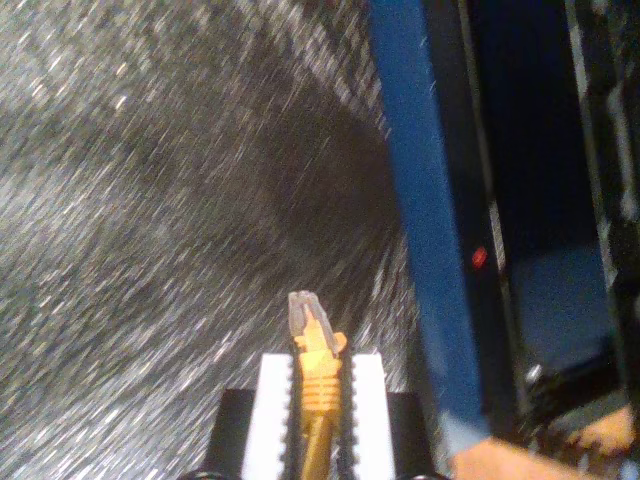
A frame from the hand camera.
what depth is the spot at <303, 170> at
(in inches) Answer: 15.2 inches
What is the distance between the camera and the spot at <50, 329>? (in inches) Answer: 12.2 inches
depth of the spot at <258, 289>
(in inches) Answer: 14.4 inches
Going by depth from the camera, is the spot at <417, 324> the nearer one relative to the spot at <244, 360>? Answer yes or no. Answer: no
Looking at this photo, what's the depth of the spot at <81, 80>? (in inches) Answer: 12.5 inches
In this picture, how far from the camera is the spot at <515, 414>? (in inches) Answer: 18.8 inches
